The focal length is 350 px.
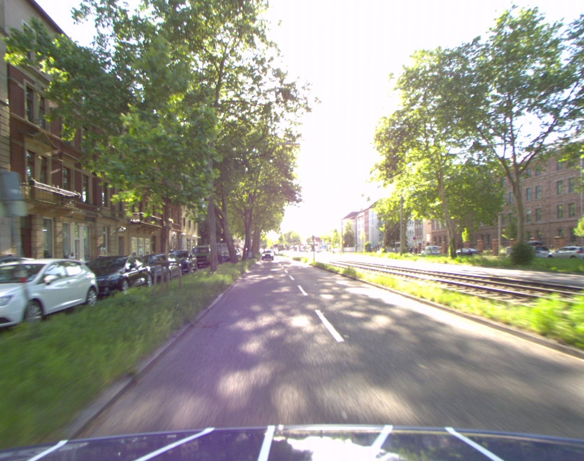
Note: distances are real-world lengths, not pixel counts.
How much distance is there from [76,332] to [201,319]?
2.61m

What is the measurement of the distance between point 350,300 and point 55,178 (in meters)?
19.6

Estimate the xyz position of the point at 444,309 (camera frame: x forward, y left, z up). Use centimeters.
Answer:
(856, -366, -193)

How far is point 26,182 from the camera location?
17918 millimetres

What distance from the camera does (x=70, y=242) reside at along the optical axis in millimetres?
22427

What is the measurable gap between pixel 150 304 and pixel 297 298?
555 centimetres

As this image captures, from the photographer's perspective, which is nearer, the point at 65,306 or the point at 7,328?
the point at 7,328

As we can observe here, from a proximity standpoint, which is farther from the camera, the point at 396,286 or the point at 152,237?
the point at 152,237

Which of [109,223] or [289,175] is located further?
[289,175]

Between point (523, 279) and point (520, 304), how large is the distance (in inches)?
356

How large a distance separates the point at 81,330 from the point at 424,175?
140ft

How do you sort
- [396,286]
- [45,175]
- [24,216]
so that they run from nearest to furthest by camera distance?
[396,286], [24,216], [45,175]

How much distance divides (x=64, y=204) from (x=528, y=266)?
32857 millimetres

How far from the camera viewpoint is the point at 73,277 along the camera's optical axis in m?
8.51

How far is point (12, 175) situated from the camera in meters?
17.0

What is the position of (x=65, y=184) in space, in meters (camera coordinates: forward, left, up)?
(22.78, 15.39, 3.08)

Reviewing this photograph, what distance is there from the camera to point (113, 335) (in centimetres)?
545

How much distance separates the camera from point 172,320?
686 cm

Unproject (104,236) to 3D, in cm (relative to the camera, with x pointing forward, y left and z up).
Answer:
(2657, 1497, -52)

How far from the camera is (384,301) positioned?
11058mm

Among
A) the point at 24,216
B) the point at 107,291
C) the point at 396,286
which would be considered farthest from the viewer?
the point at 24,216

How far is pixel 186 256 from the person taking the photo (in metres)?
22.9

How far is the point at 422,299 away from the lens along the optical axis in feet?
32.5
